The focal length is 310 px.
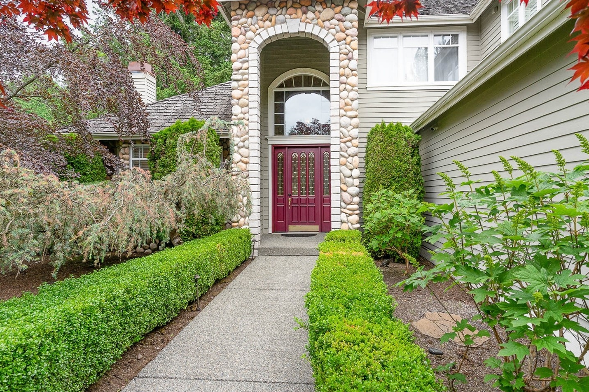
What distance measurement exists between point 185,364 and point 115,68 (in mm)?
5539

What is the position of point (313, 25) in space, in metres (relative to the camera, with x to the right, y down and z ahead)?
(0.40, -3.52, 6.23)

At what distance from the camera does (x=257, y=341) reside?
299cm

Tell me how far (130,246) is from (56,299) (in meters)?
1.45

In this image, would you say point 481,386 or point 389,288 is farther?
point 389,288

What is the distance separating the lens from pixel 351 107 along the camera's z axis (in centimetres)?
617

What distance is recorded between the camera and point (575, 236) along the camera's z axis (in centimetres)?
137

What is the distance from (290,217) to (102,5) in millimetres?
5709

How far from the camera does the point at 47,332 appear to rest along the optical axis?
6.35ft

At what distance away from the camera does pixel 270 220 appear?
26.6 feet

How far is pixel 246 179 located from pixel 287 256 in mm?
1772

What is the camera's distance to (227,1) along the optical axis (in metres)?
6.28

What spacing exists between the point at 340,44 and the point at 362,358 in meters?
6.11

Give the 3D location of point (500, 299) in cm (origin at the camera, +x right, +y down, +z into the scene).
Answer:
(201, 100, 294)

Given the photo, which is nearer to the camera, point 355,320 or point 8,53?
point 355,320

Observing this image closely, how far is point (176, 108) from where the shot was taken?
9145 millimetres

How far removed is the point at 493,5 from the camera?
20.7 ft

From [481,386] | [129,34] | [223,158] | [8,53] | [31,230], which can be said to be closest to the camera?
[481,386]

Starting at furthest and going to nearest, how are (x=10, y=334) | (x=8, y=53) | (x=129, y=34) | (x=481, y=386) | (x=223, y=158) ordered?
1. (x=223, y=158)
2. (x=129, y=34)
3. (x=8, y=53)
4. (x=481, y=386)
5. (x=10, y=334)

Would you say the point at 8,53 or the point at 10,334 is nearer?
the point at 10,334

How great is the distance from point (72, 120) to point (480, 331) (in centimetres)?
711

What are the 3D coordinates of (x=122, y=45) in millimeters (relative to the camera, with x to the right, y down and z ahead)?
(-3411, -2996, 6123)

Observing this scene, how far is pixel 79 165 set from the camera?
7802 millimetres
